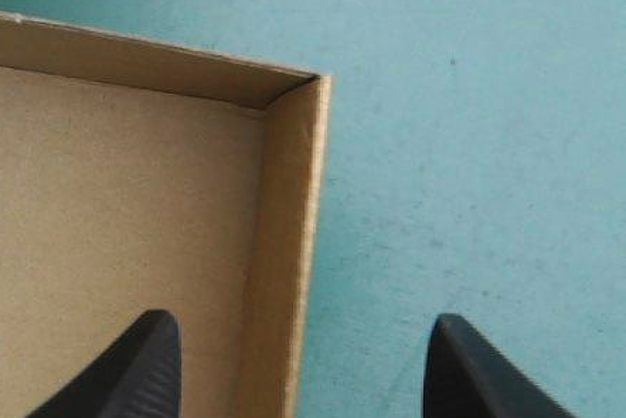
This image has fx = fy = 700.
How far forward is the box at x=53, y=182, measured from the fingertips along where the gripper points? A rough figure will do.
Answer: Approximately 130 mm.
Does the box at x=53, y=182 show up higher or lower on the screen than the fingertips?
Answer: Higher.
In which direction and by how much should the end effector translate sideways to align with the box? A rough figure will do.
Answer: 88 mm left.
